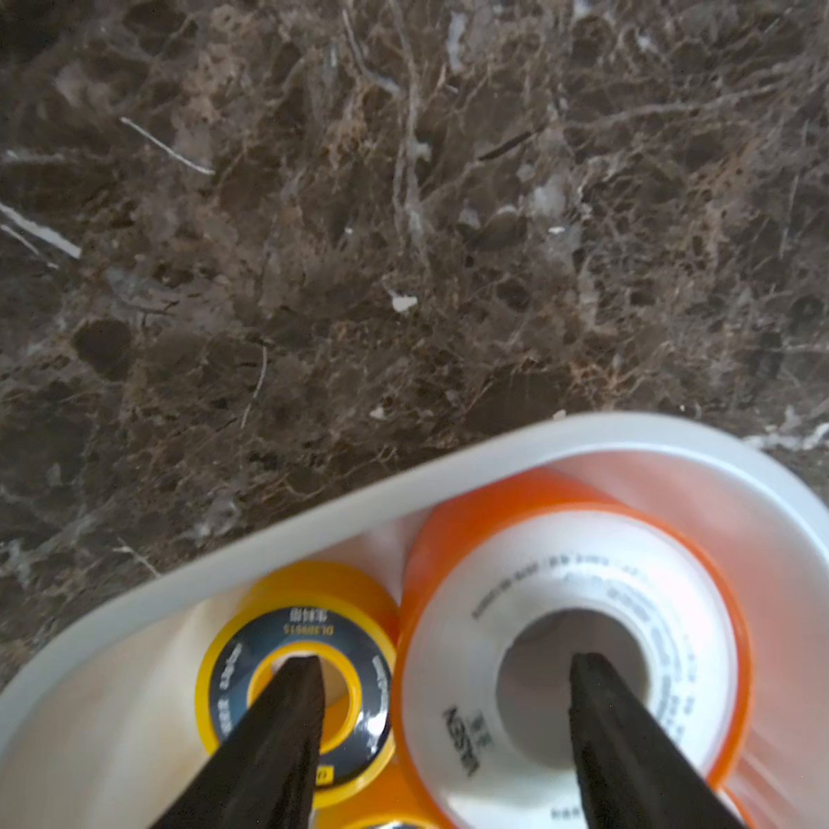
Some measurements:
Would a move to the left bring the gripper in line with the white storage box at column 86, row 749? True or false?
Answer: true
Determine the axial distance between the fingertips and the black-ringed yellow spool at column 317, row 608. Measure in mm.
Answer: about 23 mm
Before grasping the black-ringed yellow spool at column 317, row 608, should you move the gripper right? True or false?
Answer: false
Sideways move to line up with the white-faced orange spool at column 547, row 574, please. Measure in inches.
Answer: right by 0.8 in
